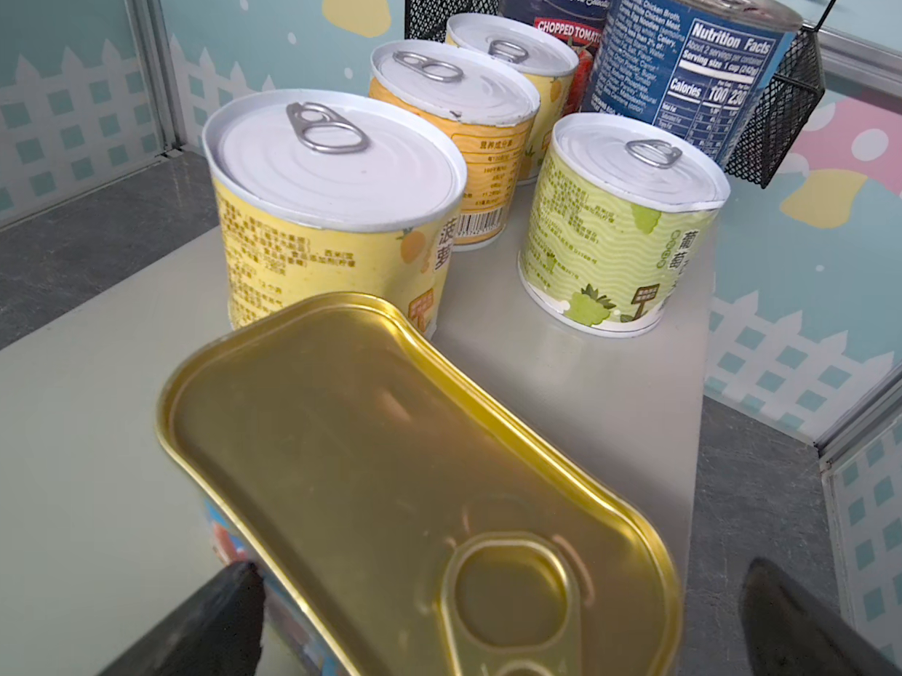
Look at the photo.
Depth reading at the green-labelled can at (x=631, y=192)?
18.1 cm
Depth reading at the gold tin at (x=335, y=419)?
9.5 cm
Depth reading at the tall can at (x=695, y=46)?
20.5 cm
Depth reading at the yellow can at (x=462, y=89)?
21.1 cm
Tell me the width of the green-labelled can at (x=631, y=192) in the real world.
6.8 cm
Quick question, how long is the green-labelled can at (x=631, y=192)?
9.5 cm
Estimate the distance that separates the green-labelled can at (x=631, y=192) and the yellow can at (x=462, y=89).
8.7 cm
